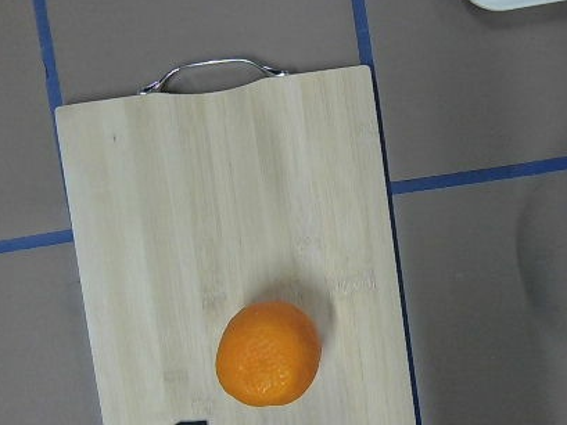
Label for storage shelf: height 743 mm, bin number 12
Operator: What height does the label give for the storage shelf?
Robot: The label gives a height of 743 mm.
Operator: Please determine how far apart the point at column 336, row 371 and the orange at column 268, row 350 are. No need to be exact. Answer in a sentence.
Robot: The distance separating the point at column 336, row 371 and the orange at column 268, row 350 is roughly 0.09 m.
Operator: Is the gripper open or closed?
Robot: Can't tell from this view
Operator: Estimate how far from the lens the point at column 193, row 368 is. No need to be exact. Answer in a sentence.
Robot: The point at column 193, row 368 lies at roughly 0.50 m from the camera.
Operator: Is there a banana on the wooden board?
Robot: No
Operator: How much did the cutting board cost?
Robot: Can't tell from the photo
